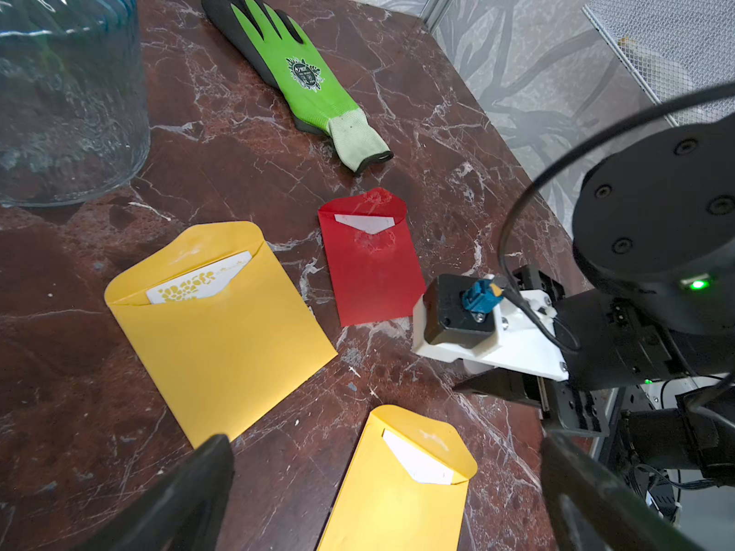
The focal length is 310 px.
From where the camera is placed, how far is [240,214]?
0.271 meters

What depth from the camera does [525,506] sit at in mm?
287

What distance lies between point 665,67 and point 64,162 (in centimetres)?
67.1

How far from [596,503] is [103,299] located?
0.259 metres

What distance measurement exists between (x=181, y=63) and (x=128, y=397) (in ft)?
0.929

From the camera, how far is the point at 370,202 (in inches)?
12.58

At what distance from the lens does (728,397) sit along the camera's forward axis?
295mm

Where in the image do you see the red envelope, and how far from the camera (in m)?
(372, 267), 0.311 m

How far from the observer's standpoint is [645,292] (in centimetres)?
11.0

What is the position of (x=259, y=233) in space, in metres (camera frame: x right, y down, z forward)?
(-0.089, -0.033, 0.263)

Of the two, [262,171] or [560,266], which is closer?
[262,171]

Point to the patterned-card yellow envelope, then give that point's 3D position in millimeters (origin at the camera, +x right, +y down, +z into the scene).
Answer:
(219, 334), at (-103, 39, 224)

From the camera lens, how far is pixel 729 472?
0.974 ft

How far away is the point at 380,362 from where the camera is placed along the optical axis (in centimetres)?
27.7

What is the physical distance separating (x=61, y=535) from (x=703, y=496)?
2.401 ft

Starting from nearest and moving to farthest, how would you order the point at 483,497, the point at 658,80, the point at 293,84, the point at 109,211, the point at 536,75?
the point at 109,211, the point at 483,497, the point at 293,84, the point at 658,80, the point at 536,75

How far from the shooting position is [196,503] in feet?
0.267

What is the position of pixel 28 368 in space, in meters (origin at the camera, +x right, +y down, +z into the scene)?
(-0.181, 0.047, 0.177)

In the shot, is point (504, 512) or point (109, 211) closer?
point (109, 211)
